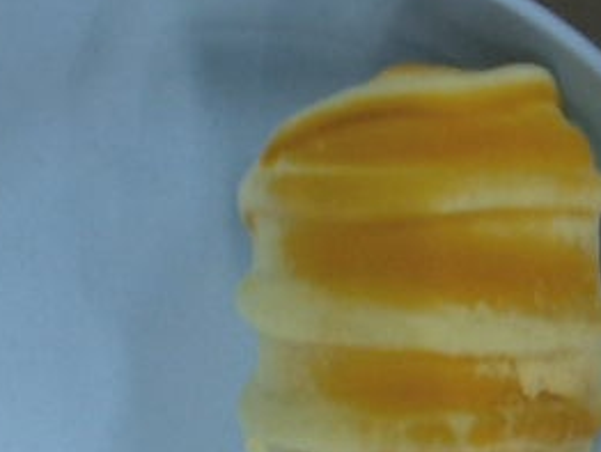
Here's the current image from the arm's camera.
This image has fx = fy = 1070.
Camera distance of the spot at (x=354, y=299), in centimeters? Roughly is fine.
It's roughly 17 cm from the lens.

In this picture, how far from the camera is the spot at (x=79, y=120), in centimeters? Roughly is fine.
20 cm, roughly.

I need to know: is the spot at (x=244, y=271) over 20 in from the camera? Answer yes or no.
No.

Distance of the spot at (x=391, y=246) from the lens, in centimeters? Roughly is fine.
The depth is 17 cm.

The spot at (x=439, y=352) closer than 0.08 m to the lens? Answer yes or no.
No.

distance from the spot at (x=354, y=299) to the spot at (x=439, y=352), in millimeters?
Around 15 mm.

